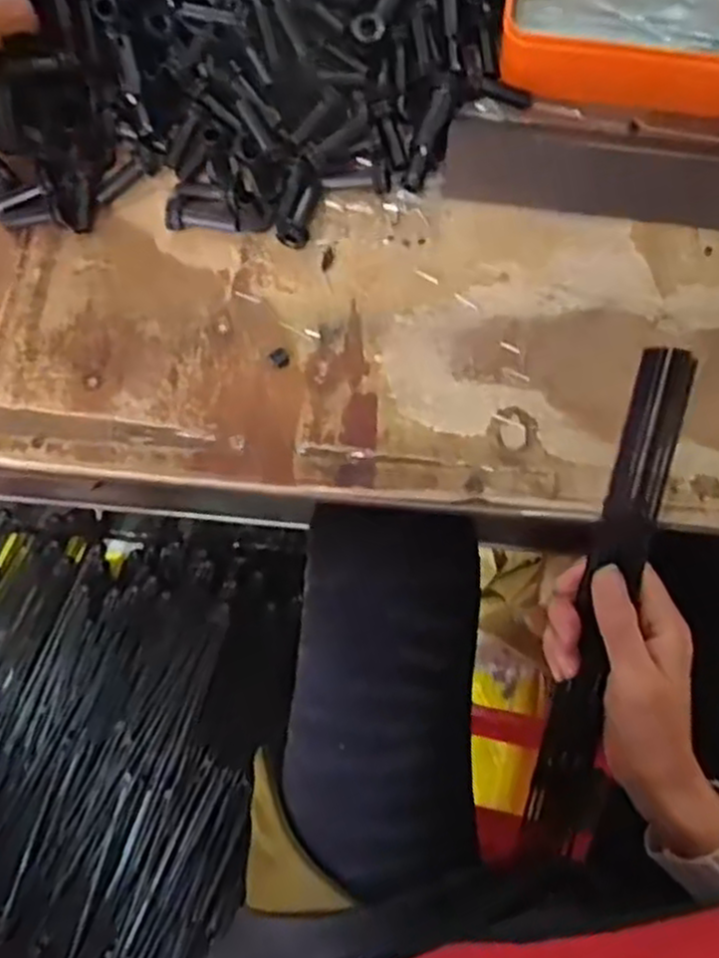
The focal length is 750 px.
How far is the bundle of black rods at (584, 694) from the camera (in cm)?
42.8
